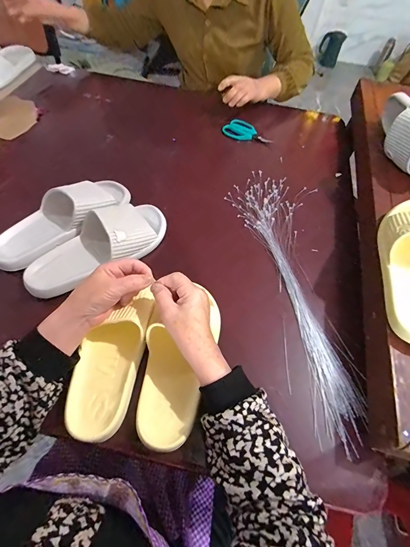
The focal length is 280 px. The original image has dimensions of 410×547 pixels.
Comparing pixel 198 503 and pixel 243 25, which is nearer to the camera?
pixel 198 503

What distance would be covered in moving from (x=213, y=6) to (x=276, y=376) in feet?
3.497

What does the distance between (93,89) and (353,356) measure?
1006mm

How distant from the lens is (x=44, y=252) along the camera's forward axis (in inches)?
19.86

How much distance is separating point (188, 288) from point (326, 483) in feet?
1.043

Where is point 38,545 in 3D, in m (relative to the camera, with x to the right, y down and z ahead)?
(-0.136, 0.223, 0.231)

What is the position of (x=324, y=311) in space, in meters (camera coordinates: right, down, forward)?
(0.215, 0.068, 0.508)

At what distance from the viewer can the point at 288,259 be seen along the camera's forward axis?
1.841 ft

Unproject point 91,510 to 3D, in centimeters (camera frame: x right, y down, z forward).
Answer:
(-10.8, 22.6, 26.9)

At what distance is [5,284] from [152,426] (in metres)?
0.479

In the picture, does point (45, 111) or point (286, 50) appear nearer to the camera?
point (45, 111)

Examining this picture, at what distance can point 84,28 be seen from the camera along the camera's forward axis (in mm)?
1019

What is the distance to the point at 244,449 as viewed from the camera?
319mm

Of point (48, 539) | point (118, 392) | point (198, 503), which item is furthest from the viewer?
point (198, 503)

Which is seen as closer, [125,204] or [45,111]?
[125,204]

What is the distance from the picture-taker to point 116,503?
0.324m

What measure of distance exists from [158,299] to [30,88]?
0.867m

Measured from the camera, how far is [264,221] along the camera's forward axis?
607mm

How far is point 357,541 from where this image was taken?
3.039 ft

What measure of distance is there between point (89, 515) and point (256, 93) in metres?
0.948

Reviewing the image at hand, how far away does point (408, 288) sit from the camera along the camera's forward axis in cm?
41.4

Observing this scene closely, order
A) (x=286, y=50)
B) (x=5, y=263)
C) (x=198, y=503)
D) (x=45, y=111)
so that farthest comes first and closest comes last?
(x=286, y=50) > (x=45, y=111) > (x=198, y=503) > (x=5, y=263)

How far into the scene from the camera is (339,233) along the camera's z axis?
623mm
